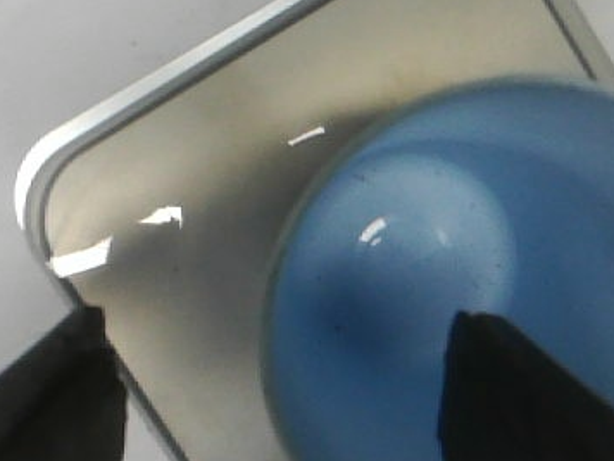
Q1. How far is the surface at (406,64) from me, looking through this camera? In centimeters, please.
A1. 19.7 centimeters

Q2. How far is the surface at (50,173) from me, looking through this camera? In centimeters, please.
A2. 19.4 centimeters

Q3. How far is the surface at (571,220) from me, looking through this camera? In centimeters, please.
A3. 16.6 centimeters

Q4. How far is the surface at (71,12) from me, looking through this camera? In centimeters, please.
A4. 22.6 centimeters

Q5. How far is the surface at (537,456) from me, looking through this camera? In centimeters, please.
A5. 9.3 centimeters

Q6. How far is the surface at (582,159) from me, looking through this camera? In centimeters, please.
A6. 15.2 centimeters

